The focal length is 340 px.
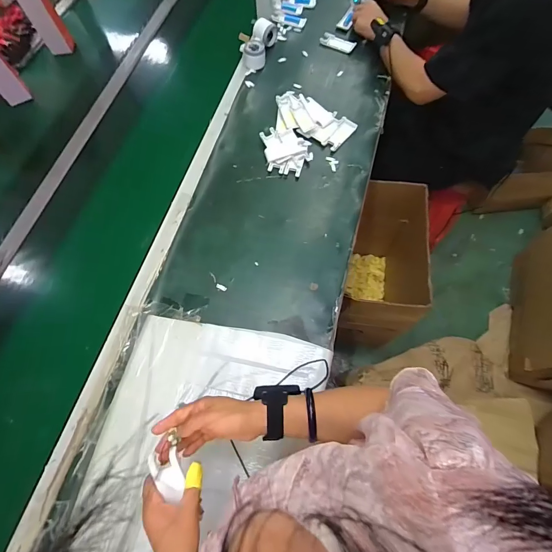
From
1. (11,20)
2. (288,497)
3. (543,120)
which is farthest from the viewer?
(543,120)

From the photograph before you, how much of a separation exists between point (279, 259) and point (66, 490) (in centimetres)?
58.2

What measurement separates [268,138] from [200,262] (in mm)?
378

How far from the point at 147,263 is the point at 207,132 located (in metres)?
0.387

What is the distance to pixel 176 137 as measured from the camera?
859 millimetres

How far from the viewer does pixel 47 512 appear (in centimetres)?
58.4

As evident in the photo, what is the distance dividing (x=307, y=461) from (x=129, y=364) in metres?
0.490

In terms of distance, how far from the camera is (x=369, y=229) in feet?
4.687

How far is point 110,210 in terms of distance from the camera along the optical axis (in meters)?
0.778

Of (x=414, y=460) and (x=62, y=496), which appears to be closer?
(x=414, y=460)

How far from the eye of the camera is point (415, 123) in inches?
42.28

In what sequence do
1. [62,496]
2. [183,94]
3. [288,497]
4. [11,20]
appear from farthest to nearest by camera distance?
[11,20] → [183,94] → [62,496] → [288,497]

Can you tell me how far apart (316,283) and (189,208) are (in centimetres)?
35.2

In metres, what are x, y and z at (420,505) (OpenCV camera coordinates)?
(0.086, 0.136, 0.200)

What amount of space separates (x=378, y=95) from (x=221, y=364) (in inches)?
31.95

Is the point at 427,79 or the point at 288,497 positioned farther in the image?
the point at 427,79

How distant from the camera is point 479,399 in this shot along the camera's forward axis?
1.238 meters

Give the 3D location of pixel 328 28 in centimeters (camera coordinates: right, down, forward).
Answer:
(16.0, -75.7, 103.3)

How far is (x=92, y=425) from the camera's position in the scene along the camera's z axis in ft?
2.087

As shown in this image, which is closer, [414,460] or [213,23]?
[414,460]

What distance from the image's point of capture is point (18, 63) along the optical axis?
1016mm

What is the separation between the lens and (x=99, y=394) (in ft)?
2.142

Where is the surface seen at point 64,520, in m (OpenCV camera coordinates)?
(-0.363, 0.420, 0.581)
